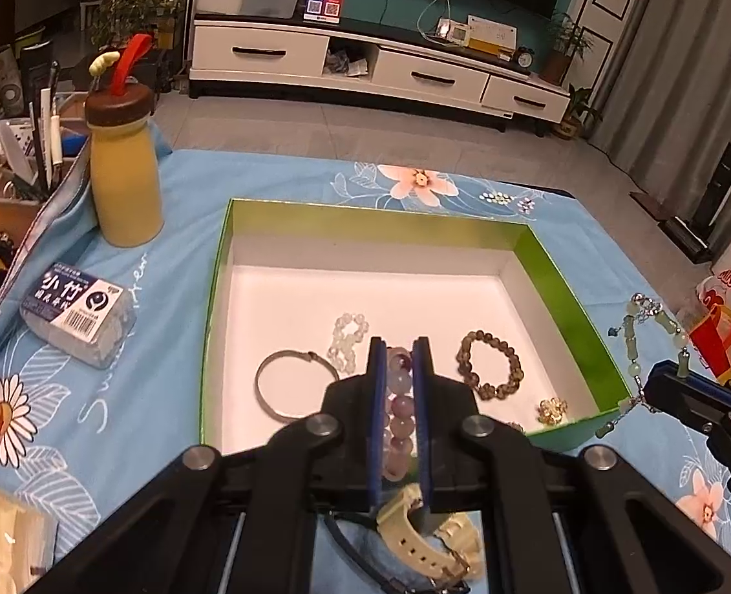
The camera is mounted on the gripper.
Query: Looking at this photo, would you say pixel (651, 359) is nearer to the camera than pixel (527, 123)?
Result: Yes
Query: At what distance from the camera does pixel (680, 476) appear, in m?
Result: 0.26
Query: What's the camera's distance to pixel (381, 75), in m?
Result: 1.63
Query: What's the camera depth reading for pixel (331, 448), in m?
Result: 0.08
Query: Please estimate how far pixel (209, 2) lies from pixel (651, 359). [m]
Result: 1.81
